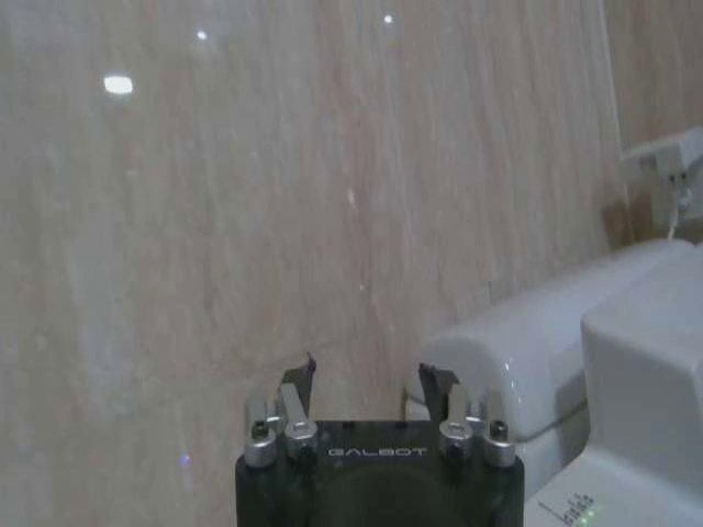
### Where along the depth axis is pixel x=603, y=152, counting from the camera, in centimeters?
68.7

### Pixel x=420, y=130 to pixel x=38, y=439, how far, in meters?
0.432

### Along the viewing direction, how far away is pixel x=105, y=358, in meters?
0.280

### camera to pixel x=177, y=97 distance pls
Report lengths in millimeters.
312

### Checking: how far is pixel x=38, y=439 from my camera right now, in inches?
10.1

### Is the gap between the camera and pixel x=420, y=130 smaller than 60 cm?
yep

